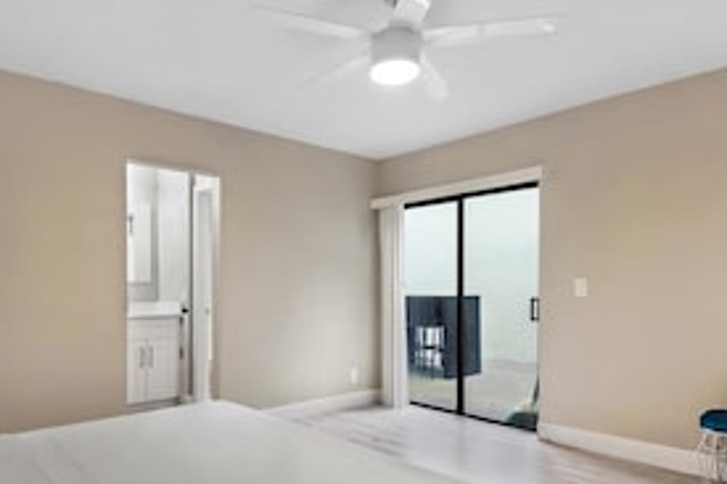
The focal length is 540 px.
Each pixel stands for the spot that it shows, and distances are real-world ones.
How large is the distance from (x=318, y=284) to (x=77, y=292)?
2161mm

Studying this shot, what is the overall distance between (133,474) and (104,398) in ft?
6.41

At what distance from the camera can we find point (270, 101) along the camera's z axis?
3843 mm

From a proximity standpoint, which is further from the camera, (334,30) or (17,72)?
(17,72)

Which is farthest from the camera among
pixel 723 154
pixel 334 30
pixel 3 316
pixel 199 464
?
pixel 723 154

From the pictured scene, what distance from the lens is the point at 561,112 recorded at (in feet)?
14.2

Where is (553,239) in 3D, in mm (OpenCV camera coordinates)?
(1386, 28, 4329)

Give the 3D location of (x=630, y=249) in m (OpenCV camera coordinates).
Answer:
(1.77, 0.10, 3.96)

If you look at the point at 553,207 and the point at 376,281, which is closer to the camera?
the point at 553,207

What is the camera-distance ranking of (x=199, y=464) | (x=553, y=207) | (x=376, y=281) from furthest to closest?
1. (x=376, y=281)
2. (x=553, y=207)
3. (x=199, y=464)

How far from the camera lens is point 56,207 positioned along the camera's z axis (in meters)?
3.27

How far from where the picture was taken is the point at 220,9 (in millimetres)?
2614

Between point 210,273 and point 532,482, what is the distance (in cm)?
287

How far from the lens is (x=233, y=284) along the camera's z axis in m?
4.26

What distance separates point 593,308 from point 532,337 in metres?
0.72

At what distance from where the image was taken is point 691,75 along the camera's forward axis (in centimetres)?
378

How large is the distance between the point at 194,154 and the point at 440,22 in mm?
2092

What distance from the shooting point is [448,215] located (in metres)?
5.23

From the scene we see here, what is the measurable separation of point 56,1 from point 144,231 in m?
3.40

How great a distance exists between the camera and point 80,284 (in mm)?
3328

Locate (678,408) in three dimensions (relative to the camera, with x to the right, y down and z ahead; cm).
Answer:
(197, 111, 365)

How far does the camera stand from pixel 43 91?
10.8ft

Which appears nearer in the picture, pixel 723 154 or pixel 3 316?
pixel 3 316
